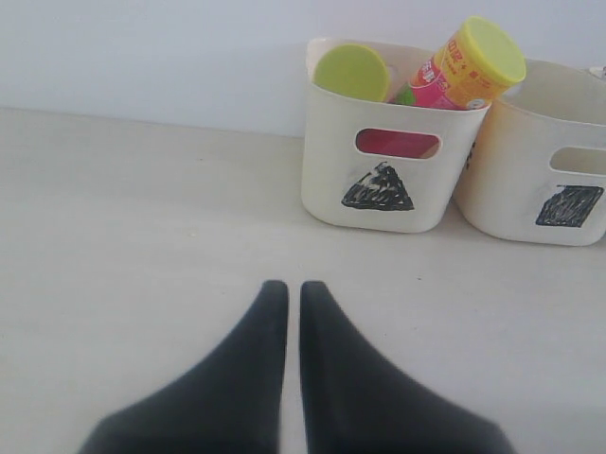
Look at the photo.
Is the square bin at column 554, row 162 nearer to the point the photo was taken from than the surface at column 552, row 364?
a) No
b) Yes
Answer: a
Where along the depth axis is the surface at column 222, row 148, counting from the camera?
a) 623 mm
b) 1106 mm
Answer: a
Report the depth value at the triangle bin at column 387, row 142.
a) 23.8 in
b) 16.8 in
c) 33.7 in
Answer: b
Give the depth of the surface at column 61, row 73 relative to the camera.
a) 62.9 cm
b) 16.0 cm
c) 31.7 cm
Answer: a
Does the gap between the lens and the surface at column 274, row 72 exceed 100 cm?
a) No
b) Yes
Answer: a
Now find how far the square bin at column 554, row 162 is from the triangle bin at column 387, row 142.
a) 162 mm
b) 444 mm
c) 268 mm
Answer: a
